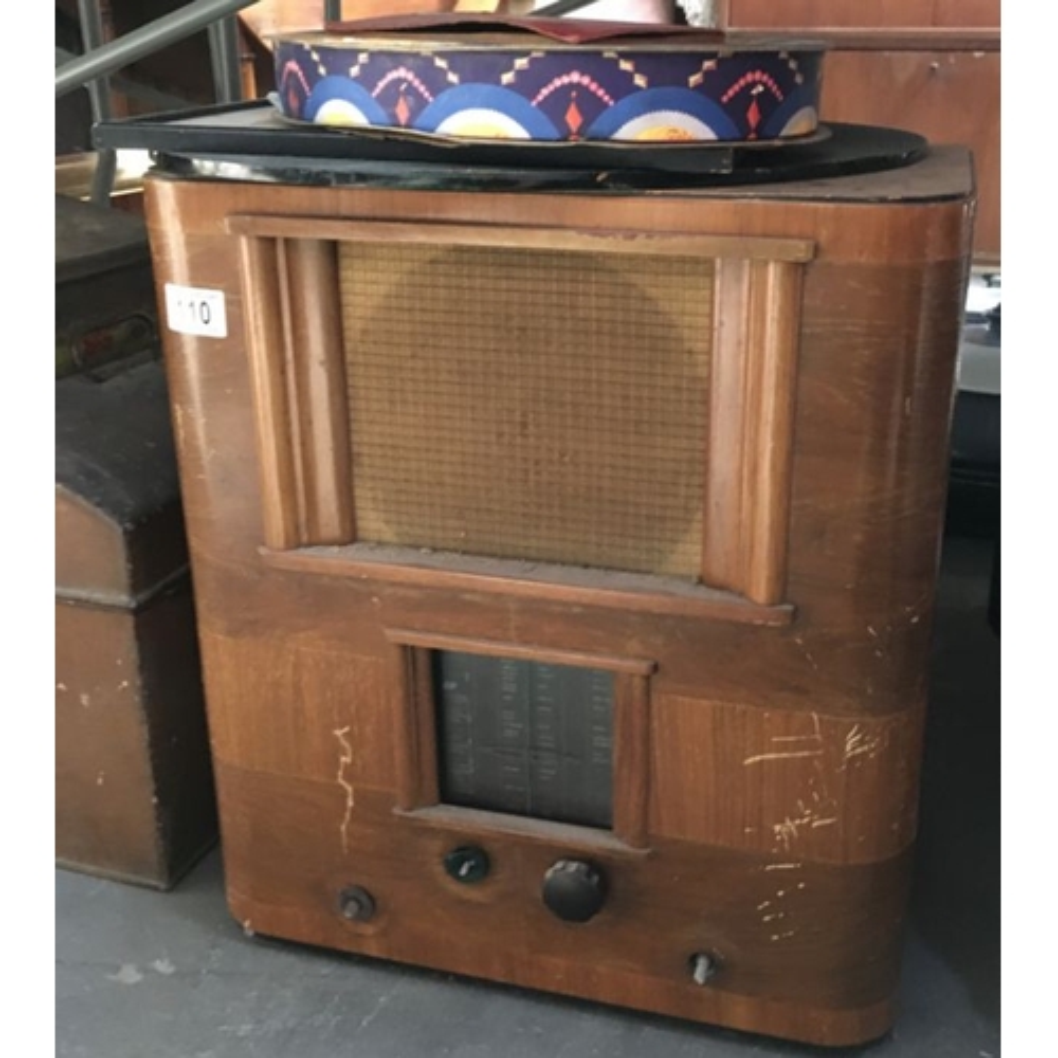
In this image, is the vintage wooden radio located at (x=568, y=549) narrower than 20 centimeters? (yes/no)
no

